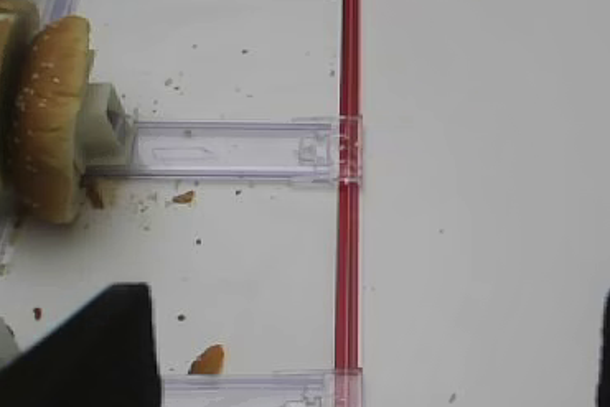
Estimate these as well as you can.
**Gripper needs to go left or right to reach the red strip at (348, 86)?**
Left

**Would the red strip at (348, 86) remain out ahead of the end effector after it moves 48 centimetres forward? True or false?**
False

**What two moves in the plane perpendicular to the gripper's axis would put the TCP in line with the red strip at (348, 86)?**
Left 1.4 centimetres / down 6.0 centimetres

